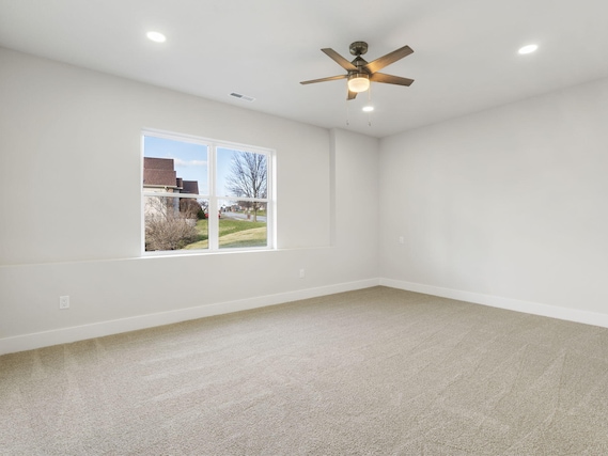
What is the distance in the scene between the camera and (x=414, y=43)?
9.42ft

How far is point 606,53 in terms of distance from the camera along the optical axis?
9.81ft

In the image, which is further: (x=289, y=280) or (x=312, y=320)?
(x=289, y=280)

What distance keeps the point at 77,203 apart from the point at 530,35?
4.62 meters

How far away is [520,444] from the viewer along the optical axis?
5.39ft

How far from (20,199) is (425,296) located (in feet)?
17.2

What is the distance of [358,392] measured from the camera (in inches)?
87.1

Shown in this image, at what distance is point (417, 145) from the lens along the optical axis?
5.45 m

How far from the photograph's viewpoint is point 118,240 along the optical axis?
11.9 ft

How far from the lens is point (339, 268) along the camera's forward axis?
552 cm

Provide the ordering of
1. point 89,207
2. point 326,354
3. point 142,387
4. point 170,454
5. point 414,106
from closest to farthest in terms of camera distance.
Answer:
point 170,454 < point 142,387 < point 326,354 < point 89,207 < point 414,106

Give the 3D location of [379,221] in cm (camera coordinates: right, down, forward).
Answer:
(148, -13, 612)

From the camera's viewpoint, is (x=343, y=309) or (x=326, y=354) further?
(x=343, y=309)

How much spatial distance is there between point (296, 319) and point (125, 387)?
1981mm

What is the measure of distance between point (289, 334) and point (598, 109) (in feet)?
14.2

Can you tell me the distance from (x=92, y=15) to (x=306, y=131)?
3.17 m

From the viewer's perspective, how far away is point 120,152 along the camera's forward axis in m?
3.65

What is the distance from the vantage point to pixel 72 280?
3280mm

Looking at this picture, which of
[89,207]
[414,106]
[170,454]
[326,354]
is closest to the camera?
[170,454]

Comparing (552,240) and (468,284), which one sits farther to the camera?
(468,284)

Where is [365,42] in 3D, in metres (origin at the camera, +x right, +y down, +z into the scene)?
(0.56, -1.68, 2.85)

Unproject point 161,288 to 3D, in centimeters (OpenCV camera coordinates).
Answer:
(-165, 71, 379)

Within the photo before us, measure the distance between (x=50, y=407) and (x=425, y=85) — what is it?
4500 mm
